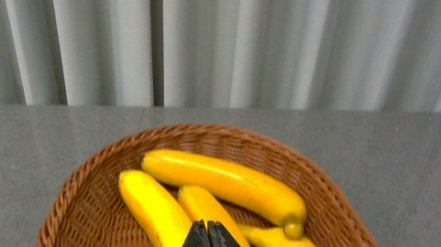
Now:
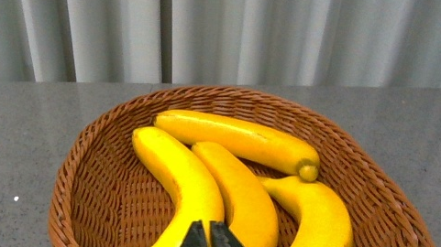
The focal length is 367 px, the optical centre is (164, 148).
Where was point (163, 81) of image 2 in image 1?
[155, 104]
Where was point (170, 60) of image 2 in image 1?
[161, 83]
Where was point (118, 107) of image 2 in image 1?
[104, 149]
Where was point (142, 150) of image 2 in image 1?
[128, 197]
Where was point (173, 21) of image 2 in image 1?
[164, 45]
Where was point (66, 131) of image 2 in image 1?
[54, 164]
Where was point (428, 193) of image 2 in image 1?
[417, 239]
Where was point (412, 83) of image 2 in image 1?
[406, 106]
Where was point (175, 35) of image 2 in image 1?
[166, 59]
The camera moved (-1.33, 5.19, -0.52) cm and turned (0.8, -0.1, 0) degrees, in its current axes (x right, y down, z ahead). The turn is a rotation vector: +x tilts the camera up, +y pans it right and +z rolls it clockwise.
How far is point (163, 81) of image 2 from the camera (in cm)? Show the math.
Match in image 1: (155, 104)
Lens distortion: small
Corrected for the turn = (155, 104) rotated by (-0.8, 0.1, 0) degrees = (156, 109)
Parallax in y = 109 - 81 = 28 px
Pixels from centre = 109 - 148 = -39 px
Depth = (focal length * move down - pixels from centre * move ahead) / parallax = (367 * 5.19 - (-39) * (-0.52)) / 28 = (1904.73 - 20.28) / 28 = 1884.45 / 28 = 67.3 cm
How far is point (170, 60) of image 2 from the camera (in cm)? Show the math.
Match in image 1: (161, 83)
Lens distortion: small
Corrected for the turn = (161, 83) rotated by (-0.8, 0.1, 0) degrees = (162, 88)
Parallax in y = 88 - 60 = 28 px
Pixels from centre = 88 - 148 = -60 px
Depth = (focal length * move down - pixels from centre * move ahead) / parallax = (367 * 5.19 - (-60) * (-0.52)) / 28 = (1904.73 - 31.2) / 28 = 1873.53 / 28 = 66.9 cm
